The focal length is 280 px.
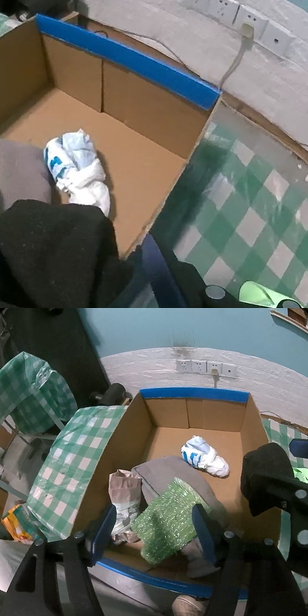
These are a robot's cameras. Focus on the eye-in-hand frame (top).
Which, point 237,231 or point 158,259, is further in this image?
point 237,231

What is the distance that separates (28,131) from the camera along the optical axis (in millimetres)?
314

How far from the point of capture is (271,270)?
286mm

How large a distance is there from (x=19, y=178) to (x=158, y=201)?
143 mm

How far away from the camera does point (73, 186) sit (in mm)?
250

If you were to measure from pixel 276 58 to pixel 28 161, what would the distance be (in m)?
0.737

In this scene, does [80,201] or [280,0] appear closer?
[80,201]

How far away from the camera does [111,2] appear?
0.892 meters

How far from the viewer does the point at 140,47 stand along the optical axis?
0.976 metres

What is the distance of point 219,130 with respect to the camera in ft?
1.131

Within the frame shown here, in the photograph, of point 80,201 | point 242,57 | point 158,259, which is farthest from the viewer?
point 242,57

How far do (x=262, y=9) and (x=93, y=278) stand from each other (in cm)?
77.5

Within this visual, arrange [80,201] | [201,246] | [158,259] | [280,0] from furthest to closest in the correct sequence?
[280,0], [201,246], [80,201], [158,259]

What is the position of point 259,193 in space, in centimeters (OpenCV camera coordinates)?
(12.8, 4.4, 31.6)

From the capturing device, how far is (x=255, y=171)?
0.325 m

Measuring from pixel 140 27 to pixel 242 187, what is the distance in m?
0.778

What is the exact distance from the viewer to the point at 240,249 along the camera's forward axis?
0.285 meters

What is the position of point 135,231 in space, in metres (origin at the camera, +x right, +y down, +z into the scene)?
(-0.016, 0.077, 0.273)

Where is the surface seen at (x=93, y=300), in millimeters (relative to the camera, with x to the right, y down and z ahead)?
(-22, 60, 102)

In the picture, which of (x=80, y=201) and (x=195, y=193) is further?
(x=195, y=193)

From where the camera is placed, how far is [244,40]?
750mm

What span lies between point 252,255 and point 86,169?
0.205 meters

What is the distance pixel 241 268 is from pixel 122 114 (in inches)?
8.70
